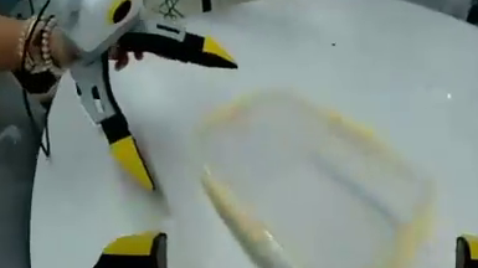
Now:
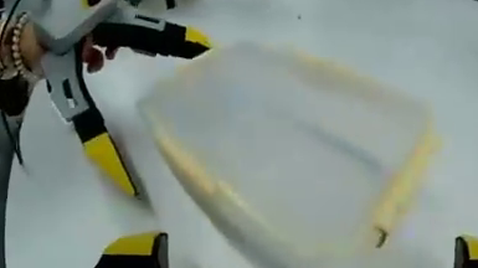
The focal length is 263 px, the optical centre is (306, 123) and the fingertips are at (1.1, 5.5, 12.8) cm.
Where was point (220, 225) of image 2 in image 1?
[248, 249]
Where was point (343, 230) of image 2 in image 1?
out of view
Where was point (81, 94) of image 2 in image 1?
[108, 101]
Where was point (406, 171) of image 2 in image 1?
[409, 233]
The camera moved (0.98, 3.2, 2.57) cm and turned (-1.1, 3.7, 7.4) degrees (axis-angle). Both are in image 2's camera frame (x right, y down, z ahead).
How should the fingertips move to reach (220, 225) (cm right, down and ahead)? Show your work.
In image 1: (248, 249)
Lens distortion: too large to triangulate
Estimated depth ≈ 15.9 cm
Right of the camera ≈ -5.7 cm
Down from the camera ≈ 6.8 cm
Offset = (right, down, depth) − fingertips = (-5.7, 6.8, 15.9) − (1.1, 5.5, 12.8) = (-6.8, 1.3, 3.1) cm
Between the fingers? no
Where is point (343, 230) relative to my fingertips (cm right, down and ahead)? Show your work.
In image 1: out of view, so can't triangulate
Estimated depth ≈ 15.4 cm
Right of the camera ≈ 2.3 cm
Down from the camera ≈ 6.7 cm
Offset = (right, down, depth) − fingertips = (2.3, 6.7, 15.4) − (1.1, 5.5, 12.8) = (1.2, 1.2, 2.6) cm
Between the fingers? no
